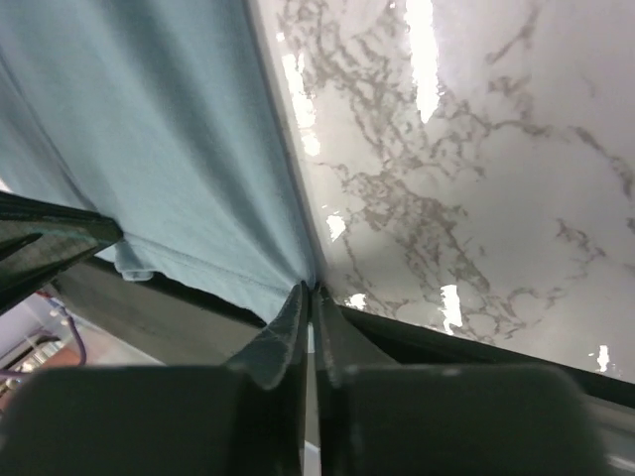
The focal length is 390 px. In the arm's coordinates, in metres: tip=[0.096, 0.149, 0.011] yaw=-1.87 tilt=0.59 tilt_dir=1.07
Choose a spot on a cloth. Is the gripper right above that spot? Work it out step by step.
Cloth: at (137, 119)
Where the gripper would land: (315, 287)
Error right in the image: about -0.073 m
Error up in the image: about 0.054 m
Image right, in the arm's axes = (cos(yaw), sin(yaw)) = (cos(-1.87), sin(-1.87)) = (-0.295, -0.956)
Image up, in the arm's axes = (-sin(yaw), cos(yaw)) = (0.956, -0.295)
Move = error right * image right + error up * image up = -0.073 * (-0.295, -0.956) + 0.054 * (0.956, -0.295) = (0.073, 0.054) m
New position = tip + move = (0.096, 0.149) + (0.073, 0.054) = (0.169, 0.203) m
Distance to move = sqrt(0.073^2 + 0.054^2) = 0.091 m
Lined up (within 0.02 m)? 0.091 >= 0.02, so no
